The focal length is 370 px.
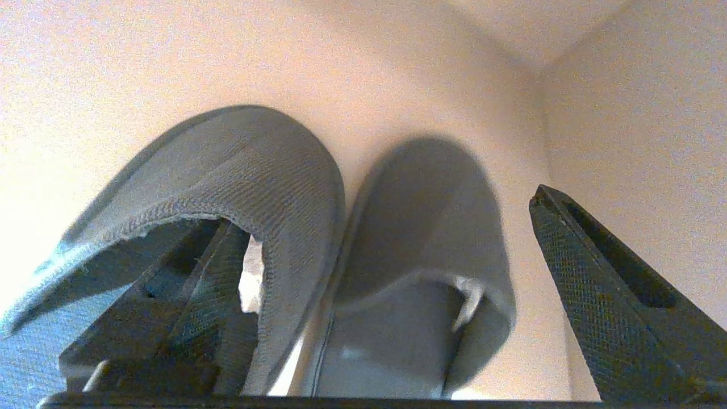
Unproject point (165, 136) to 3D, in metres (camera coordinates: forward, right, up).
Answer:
(0.222, -0.122, 0.045)

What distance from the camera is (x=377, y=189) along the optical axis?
0.953ft

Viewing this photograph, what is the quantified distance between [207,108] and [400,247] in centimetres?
16.5

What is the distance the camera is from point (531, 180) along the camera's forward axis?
1.340 ft

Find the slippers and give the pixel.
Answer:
(420, 238)

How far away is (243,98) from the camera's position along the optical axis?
0.864 ft

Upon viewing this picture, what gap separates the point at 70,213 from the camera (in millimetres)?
180

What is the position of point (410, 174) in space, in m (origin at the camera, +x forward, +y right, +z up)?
(0.311, 0.038, 0.031)

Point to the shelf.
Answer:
[636,114]

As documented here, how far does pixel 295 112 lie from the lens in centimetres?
28.2

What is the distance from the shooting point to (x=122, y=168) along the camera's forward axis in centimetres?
20.1

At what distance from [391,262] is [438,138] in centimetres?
14.9

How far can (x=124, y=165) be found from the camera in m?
0.203

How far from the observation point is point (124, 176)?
0.200m
